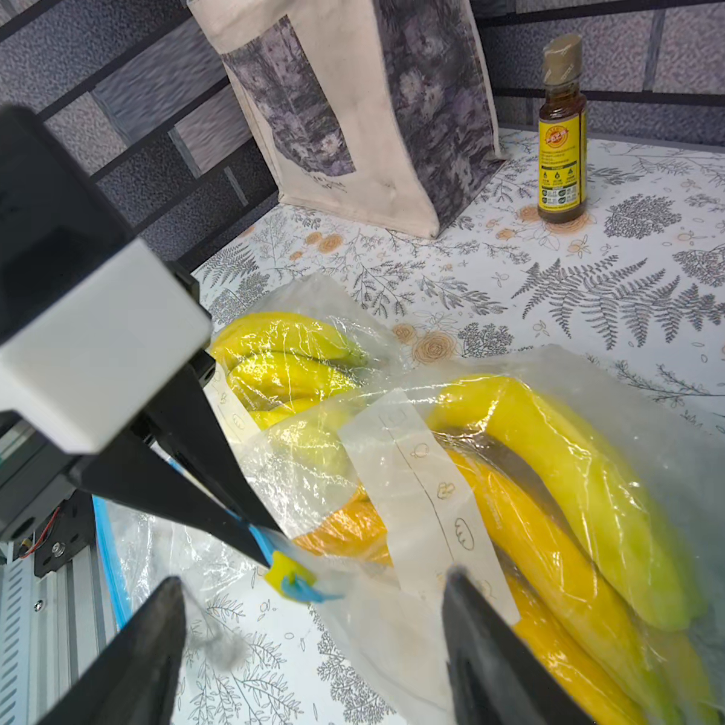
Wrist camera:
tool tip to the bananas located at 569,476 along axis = 10 cm
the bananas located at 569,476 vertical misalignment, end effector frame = 5 cm down
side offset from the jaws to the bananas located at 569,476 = 13 cm right
